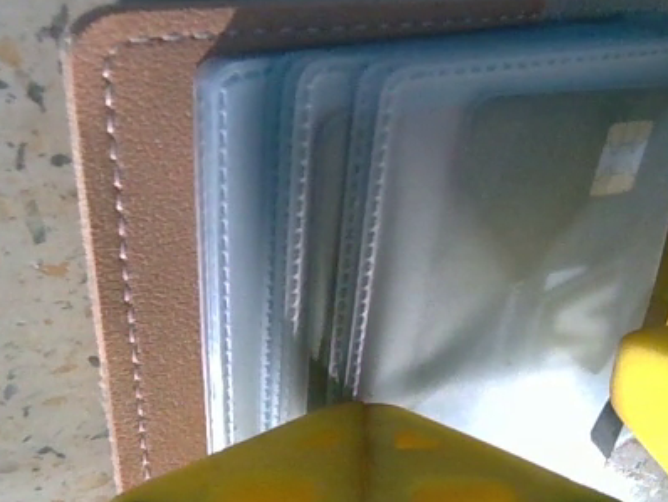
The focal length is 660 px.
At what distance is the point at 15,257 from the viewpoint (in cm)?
7.3

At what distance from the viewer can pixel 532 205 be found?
8.5 cm

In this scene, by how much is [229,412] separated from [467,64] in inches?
2.14

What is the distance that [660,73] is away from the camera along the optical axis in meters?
0.083

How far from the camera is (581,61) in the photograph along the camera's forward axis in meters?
0.076

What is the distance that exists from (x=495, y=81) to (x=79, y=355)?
0.198ft

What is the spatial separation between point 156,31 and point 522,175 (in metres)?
0.047

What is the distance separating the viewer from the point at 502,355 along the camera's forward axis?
9.8cm

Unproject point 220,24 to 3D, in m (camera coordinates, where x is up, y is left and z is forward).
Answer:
(0.023, 0.012, 0.065)

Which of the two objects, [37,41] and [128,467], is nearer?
[37,41]

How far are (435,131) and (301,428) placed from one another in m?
0.039

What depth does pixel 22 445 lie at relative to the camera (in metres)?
0.087

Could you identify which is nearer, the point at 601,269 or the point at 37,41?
the point at 37,41

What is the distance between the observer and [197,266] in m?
0.078

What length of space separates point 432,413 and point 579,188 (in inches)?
1.54

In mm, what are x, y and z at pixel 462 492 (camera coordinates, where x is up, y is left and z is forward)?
(-26, -14, 71)

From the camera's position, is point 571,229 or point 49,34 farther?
point 571,229

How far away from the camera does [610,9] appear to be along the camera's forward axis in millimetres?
91

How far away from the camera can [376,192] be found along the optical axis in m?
0.073

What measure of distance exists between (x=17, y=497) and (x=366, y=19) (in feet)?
0.252

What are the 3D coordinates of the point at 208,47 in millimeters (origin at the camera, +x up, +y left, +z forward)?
(21, 13, 66)
